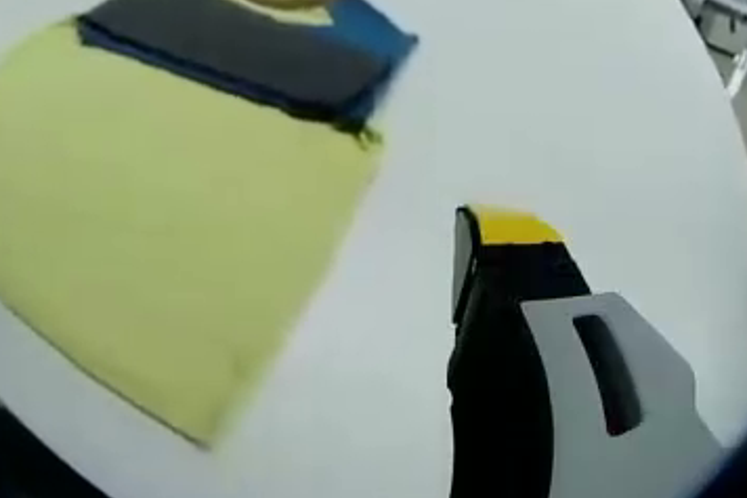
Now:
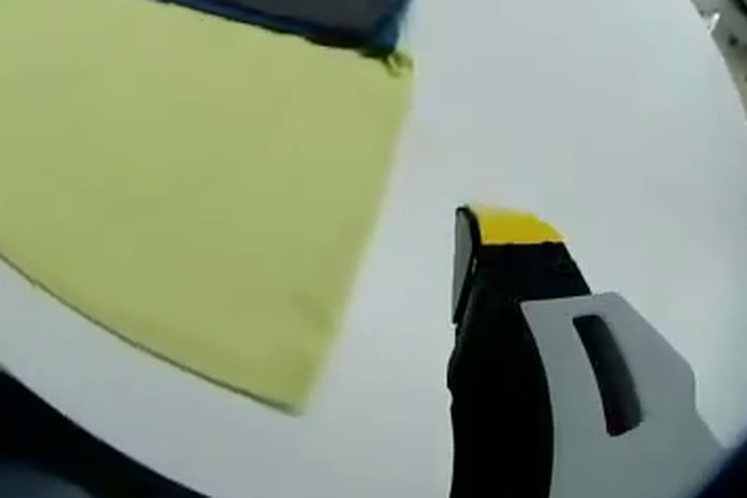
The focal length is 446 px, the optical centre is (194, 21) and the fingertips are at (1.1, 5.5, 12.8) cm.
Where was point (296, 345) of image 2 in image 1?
[220, 391]
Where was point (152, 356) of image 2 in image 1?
[103, 386]
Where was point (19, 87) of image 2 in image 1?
[24, 142]
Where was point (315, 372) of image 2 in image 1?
[230, 417]
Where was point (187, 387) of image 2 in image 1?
[127, 416]
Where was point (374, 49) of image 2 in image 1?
[347, 123]
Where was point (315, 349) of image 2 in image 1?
[236, 397]
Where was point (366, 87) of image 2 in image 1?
[332, 161]
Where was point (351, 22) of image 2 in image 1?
[328, 95]
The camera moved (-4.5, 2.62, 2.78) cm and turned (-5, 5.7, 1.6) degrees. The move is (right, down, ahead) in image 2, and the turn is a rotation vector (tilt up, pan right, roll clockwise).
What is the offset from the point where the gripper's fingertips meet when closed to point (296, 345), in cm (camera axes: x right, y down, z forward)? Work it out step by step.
Match in image 1: (220, 391)
Lens distortion: too large to triangulate
Estimated depth: about 15.4 cm
Right of the camera: about 4.5 cm
Down from the camera: about 14.2 cm
Offset = (right, down, depth) - fingertips = (4.5, 14.2, 15.4) - (1.1, 5.5, 12.8) = (3.4, 8.7, 2.6) cm
Between the fingers? no
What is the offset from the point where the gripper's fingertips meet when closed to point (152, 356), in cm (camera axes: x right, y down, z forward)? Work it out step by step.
Match in image 1: (103, 386)
Lens distortion: too large to triangulate
Estimated depth: about 15.6 cm
Right of the camera: about -1.9 cm
Down from the camera: about 14.8 cm
Offset = (right, down, depth) - fingertips = (-1.9, 14.8, 15.6) - (1.1, 5.5, 12.8) = (-3.0, 9.3, 2.8) cm
Between the fingers? no
